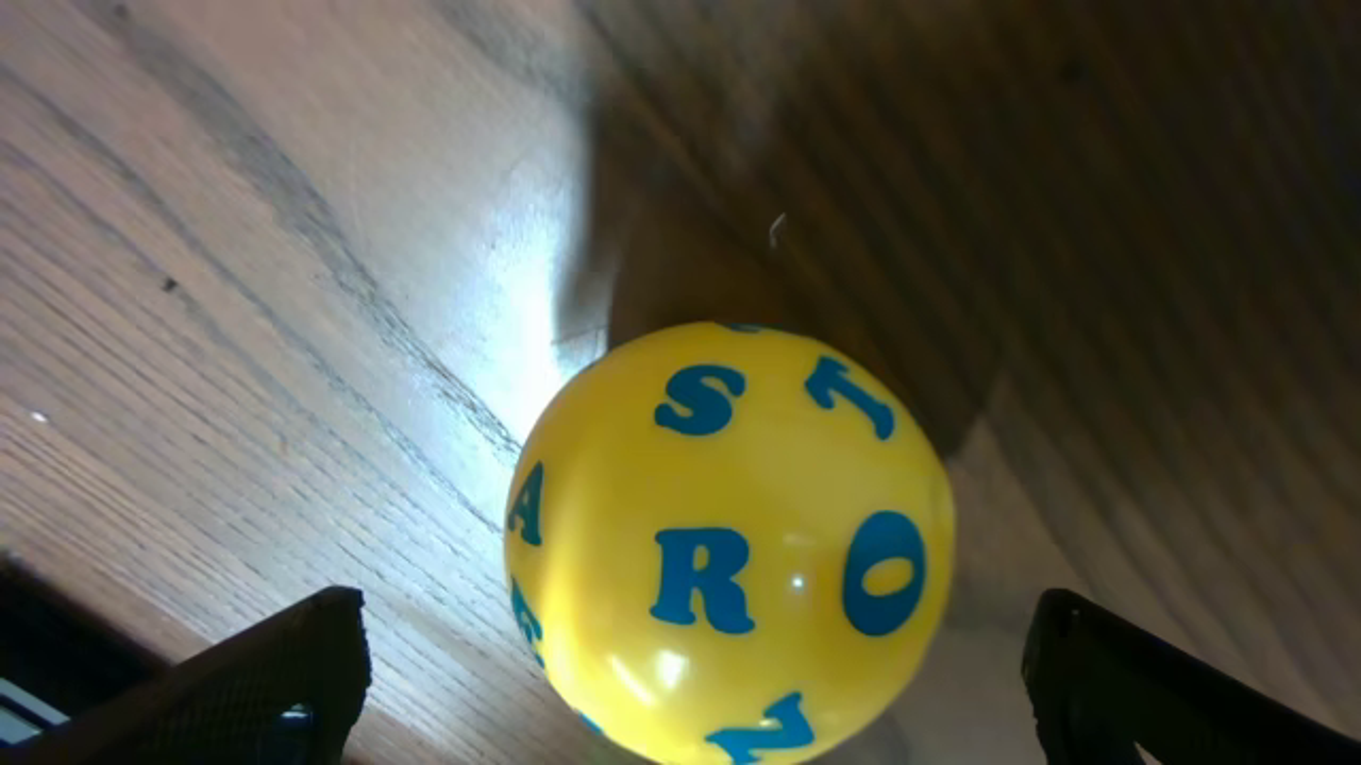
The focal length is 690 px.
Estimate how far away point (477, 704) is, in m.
0.183
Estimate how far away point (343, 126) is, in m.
0.118
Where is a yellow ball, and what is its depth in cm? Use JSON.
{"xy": [730, 511], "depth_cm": 7.7}
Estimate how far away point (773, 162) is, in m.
0.113
